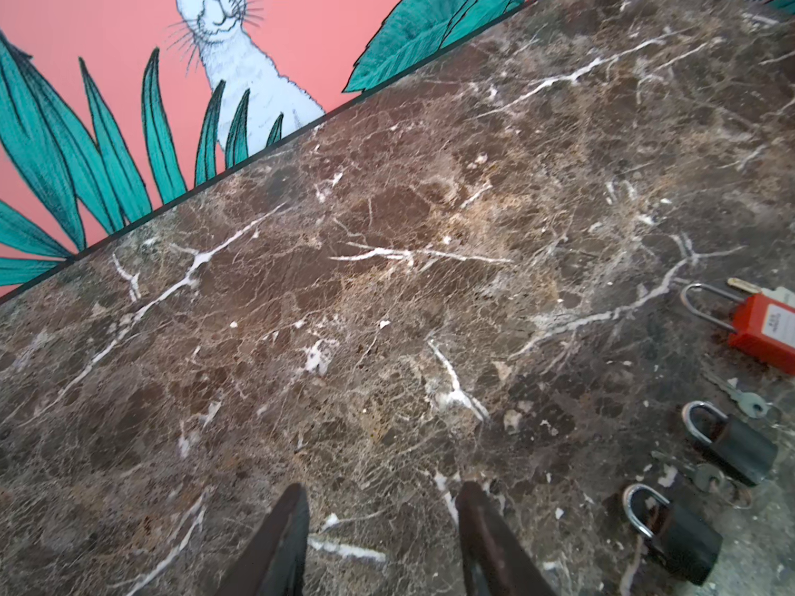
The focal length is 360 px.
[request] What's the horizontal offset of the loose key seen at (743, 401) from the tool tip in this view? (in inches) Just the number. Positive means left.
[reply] -10.3
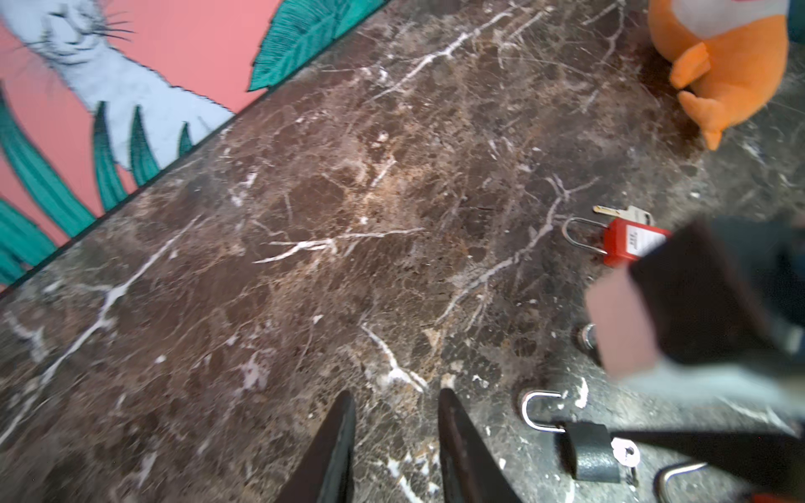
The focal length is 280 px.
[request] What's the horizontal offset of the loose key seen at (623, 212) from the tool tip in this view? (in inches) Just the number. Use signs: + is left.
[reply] -9.1
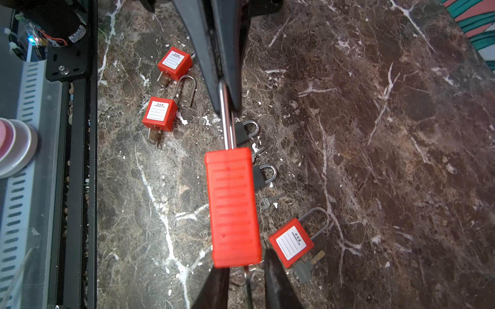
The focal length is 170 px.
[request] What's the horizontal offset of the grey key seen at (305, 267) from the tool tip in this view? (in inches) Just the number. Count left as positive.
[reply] -3.2
